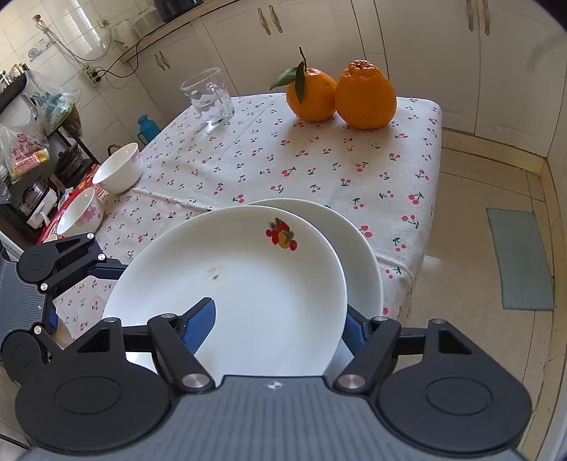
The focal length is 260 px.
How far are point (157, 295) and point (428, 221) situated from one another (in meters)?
0.249

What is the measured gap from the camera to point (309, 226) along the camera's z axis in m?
0.159

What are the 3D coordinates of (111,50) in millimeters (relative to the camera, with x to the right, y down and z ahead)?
(-1151, -1354, 1203)

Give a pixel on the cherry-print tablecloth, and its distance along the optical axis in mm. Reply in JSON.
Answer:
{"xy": [301, 163], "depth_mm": 309}

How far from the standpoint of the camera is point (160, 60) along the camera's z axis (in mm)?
1269

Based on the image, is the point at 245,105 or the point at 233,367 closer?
the point at 233,367

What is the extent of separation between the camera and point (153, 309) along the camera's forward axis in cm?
17.6

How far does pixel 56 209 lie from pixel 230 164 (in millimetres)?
1314

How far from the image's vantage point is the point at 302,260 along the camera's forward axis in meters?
0.162

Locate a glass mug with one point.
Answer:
(209, 96)

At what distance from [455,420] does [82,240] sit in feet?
0.885

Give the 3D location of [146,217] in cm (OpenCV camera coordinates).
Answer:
(-18.9, -3.9, 35.5)

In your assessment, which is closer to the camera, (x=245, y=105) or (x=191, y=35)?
(x=245, y=105)

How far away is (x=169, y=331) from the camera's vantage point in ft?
0.266

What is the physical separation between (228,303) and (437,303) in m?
0.698

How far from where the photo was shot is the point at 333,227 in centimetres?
18.0

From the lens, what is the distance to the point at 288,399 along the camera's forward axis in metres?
0.051

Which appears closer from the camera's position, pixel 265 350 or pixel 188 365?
pixel 188 365

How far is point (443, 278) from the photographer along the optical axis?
675mm
